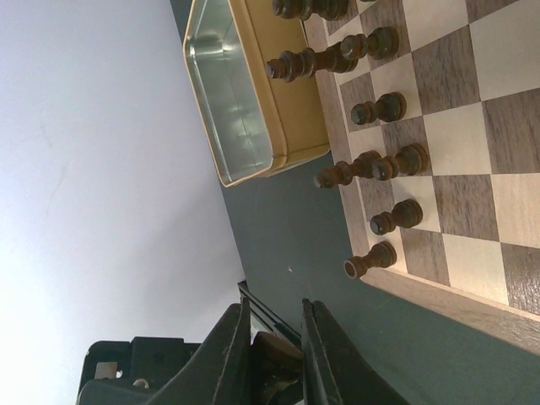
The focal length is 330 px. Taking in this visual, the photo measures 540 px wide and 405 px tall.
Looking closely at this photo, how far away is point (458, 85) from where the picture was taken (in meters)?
0.139

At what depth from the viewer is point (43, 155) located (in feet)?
1.998

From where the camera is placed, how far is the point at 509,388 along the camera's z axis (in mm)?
189

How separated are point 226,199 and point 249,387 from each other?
0.565 m

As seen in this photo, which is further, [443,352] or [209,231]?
[209,231]

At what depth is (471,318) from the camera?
0.551 feet

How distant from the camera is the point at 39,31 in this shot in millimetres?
597

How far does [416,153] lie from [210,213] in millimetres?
598

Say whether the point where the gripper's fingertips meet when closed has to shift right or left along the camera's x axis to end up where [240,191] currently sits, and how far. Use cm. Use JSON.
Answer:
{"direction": "left", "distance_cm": 4.5}

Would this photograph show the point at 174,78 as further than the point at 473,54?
Yes

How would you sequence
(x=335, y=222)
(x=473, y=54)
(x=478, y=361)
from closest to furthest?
(x=473, y=54) < (x=478, y=361) < (x=335, y=222)

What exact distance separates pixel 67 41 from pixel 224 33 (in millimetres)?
405

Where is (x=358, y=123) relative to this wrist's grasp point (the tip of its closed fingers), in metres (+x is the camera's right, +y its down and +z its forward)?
(0.043, -0.074, 0.071)

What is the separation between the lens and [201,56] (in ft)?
1.351

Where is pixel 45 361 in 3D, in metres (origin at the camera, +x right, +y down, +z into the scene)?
(-0.422, 0.302, 0.624)

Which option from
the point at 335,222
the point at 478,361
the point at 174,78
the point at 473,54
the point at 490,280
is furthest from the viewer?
the point at 174,78

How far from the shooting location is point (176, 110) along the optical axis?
0.691m

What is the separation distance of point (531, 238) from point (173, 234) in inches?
25.53

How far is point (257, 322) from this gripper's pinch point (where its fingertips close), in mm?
615

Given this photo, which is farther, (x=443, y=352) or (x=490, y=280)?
(x=443, y=352)

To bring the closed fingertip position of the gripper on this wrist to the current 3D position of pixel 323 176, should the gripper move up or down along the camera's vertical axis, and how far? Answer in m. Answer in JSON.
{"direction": "up", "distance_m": 0.048}

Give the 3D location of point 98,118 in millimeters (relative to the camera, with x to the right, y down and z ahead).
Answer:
(-328, -166, 639)

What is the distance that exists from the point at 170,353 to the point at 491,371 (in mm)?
190

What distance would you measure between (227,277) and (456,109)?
66.3cm

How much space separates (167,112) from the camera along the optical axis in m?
0.685

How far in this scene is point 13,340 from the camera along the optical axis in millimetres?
603

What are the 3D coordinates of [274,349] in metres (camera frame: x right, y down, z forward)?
(0.002, 0.038, 0.086)
